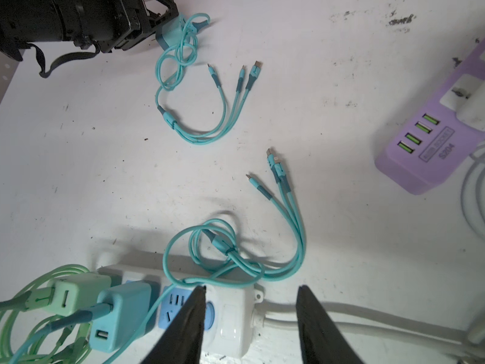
Q: Give me the side offset to the purple USB socket block, measured from the fingertips. In mm, please.
A: 138 millimeters right.
Q: What left/right and up/down correction puts the white power strip dead ahead of the jaws in mm?
A: 19 millimeters left, then 103 millimeters down.
Q: gap between jaw tips and the teal charger in mm?
A: Around 131 millimeters.
Q: Estimate how much forward motion is left before the fingertips come level with the white power strip. In mm, please.
A: Around 35 millimeters.
Q: how much up/down does the arm need to go, in the end effector's frame, to face the purple USB socket block straight on
In mm, please.
A: 22 millimeters up.
